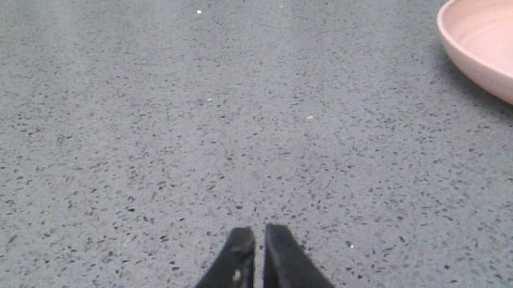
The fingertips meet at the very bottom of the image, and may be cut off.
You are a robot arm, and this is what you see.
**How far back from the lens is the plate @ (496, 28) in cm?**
33.9 centimetres

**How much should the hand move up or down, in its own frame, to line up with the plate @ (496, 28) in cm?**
3.6 centimetres up

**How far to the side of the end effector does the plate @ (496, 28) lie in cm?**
17.8 centimetres to the right

